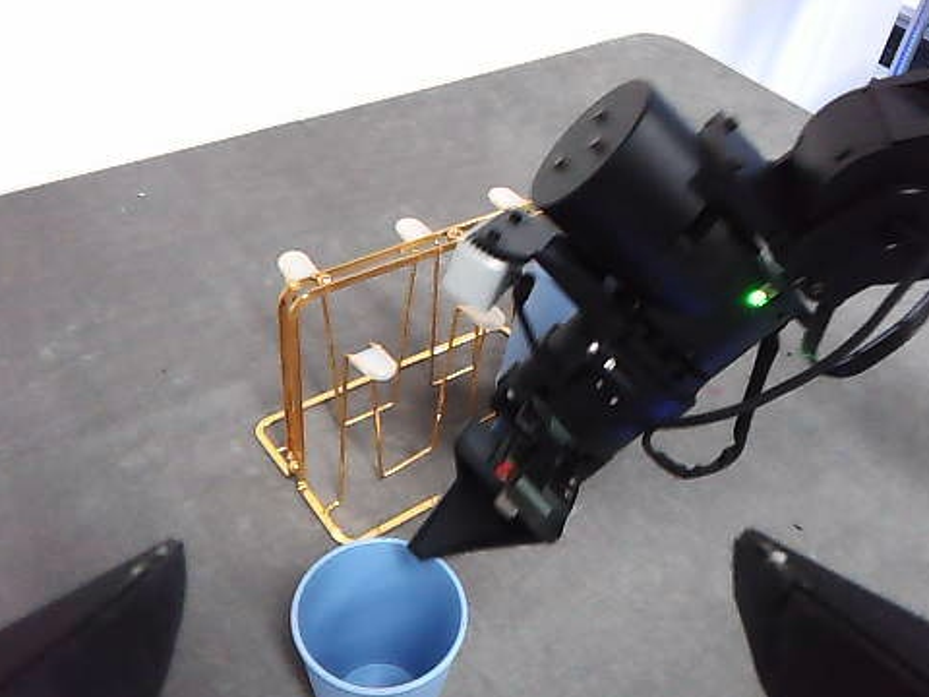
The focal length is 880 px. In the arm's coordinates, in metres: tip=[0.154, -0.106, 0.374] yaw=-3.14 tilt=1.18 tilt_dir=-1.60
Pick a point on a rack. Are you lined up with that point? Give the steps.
Rack: at (391, 368)
Spot straight below the gripper: below the picture
Offset right in the picture ≈ -0.023 m
Offset up in the picture ≈ 0.284 m
Picture right, in the arm's axes = (cos(yaw), sin(yaw)) = (cos(-3.14), sin(-3.14)) = (-1.000, -0.002)
Picture up, in the arm's axes = (-sin(yaw), cos(yaw)) = (0.002, -1.000)
Move = offset right × picture right + offset up × picture up = -0.023 × (-1.000, -0.002) + 0.284 × (0.002, -1.000) = (0.024, -0.284) m
Goal = tip + move = (0.154, -0.106) + (0.024, -0.284) = (0.178, -0.390) m
Distance to move = √(0.024² + (-0.284)²) = 0.285 m
Lined up (within 0.02 m)? 0.285 ≥ 0.02, so no
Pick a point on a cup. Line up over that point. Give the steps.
Cup: at (380, 647)
Spot straight below the gripper: below the picture
Offset right in the picture ≈ -0.020 m
Offset up in the picture ≈ 0.183 m
Picture right, in the arm's axes = (cos(yaw), sin(yaw)) = (cos(-3.14), sin(-3.14)) = (-1.000, -0.002)
Picture up, in the arm's axes = (-sin(yaw), cos(yaw)) = (0.002, -1.000)
Move = offset right × picture right + offset up × picture up = -0.020 × (-1.000, -0.002) + 0.183 × (0.002, -1.000) = (0.020, -0.183) m
Goal = tip + move = (0.154, -0.106) + (0.020, -0.183) = (0.174, -0.289) m
Distance to move = √(0.020² + (-0.183)²) = 0.184 m
Already lined up (within 0.02 m)? 0.184 ≥ 0.02, so no
